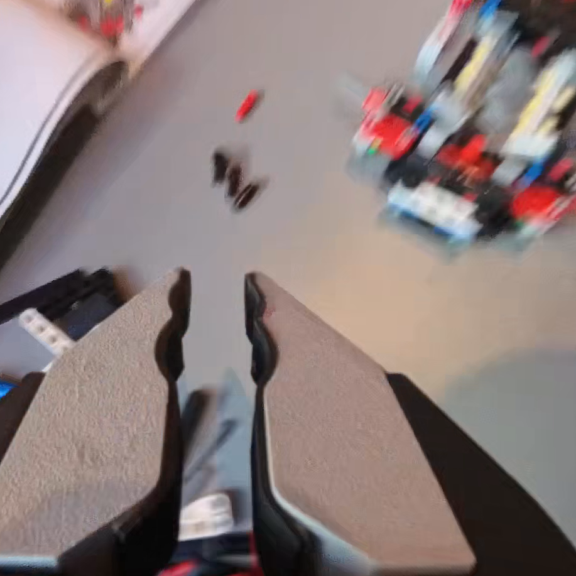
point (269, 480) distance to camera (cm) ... 7.3
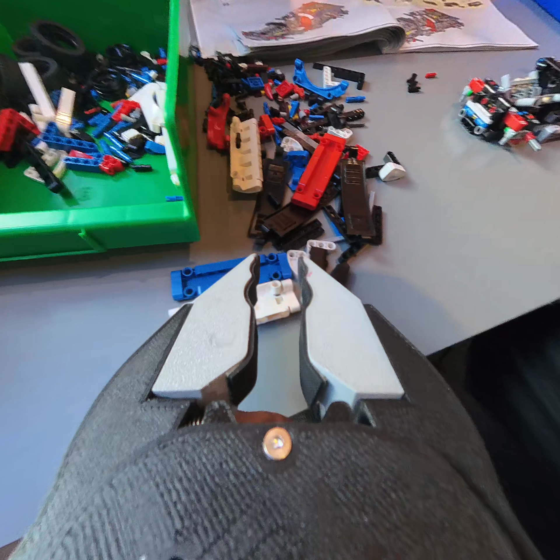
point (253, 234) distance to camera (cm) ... 19.7
